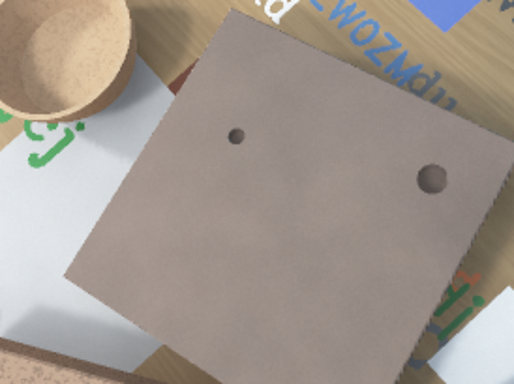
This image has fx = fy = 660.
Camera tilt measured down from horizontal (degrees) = 71
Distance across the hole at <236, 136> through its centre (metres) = 0.005
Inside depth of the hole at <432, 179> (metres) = 0.004
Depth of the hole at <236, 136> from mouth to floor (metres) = 0.003
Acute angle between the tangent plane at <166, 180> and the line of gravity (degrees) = 90
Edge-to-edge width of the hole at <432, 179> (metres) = 0.009
